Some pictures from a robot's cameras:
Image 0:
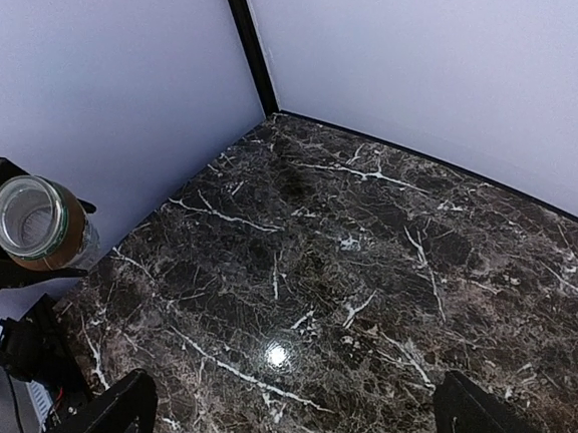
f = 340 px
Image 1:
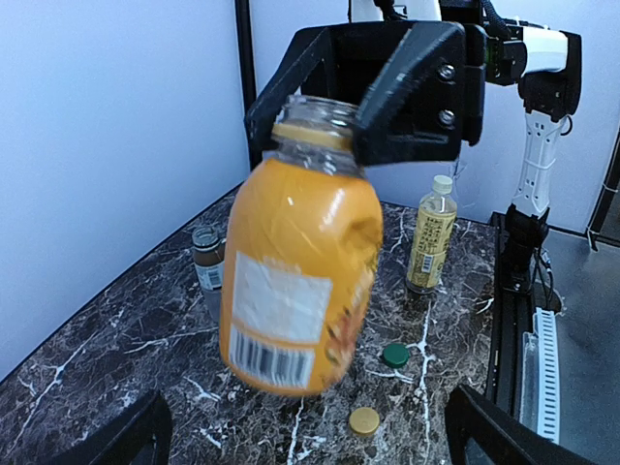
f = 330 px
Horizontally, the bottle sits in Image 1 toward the right.
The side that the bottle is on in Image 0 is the left.
